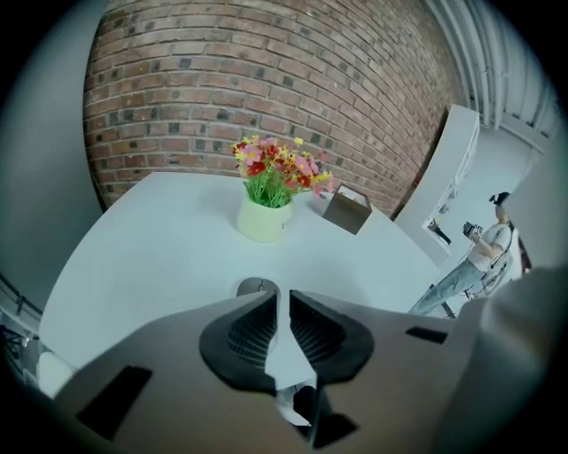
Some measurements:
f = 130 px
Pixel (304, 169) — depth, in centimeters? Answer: 18.3 centimeters
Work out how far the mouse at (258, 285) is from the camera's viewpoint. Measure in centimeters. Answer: 18.3 centimeters
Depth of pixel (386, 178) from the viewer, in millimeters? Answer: 815 millimeters
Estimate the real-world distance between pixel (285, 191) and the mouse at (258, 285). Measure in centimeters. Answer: 16.2 centimeters
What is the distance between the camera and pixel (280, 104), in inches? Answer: 15.6 inches
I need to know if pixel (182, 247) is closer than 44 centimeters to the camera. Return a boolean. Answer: true
